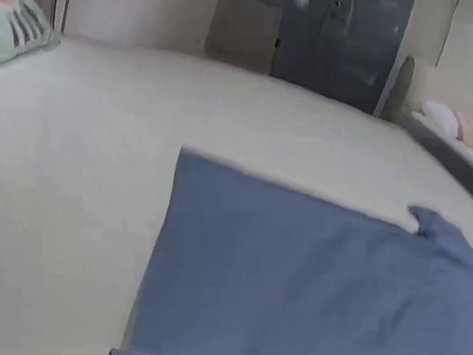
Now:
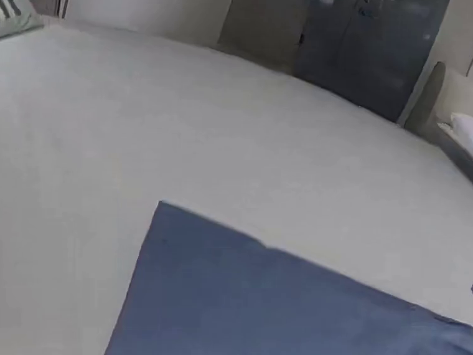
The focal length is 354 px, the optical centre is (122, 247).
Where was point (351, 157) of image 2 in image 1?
[314, 133]
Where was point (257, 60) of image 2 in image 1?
[239, 64]
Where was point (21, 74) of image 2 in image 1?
[62, 80]
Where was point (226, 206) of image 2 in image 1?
[223, 157]
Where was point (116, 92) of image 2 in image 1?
[136, 92]
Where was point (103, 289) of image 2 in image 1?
[160, 191]
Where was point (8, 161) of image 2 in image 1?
[80, 133]
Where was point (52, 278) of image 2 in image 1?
[131, 186]
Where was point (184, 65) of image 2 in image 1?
[180, 72]
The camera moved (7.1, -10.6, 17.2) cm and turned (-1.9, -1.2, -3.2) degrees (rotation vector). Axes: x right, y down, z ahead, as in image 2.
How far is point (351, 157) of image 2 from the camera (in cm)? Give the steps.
Match in image 1: (314, 133)
Lens distortion: too large to triangulate
Depth ≈ 54.1 cm
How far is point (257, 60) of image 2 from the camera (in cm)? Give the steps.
Match in image 1: (239, 64)
Lens distortion: too large to triangulate
Depth ≈ 146.3 cm
